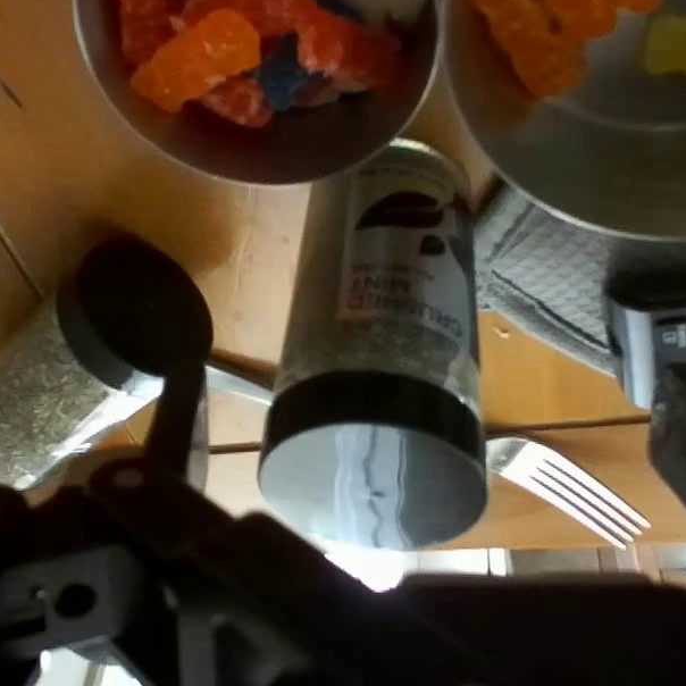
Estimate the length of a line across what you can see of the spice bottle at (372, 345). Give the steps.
True size ≈ 4.0 cm
Edge pixels: (281, 352), (476, 339)
Size in pixels = √((476 − 281)² + (352 − 339)²) = 195 px
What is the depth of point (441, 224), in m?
0.186
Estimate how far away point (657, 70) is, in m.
0.170
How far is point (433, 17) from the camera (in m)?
0.172
